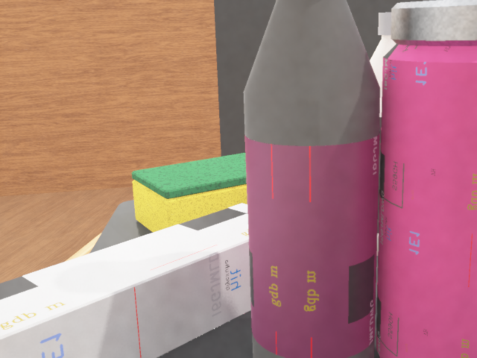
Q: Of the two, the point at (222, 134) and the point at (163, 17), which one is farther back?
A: the point at (163, 17)
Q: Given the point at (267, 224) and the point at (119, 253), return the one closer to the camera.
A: the point at (267, 224)
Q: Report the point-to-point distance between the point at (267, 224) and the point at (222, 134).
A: 0.580 m
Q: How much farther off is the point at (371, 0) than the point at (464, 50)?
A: 0.520 m
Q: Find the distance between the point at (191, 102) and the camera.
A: 3.669 m
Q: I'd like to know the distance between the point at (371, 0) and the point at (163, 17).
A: 2.958 m
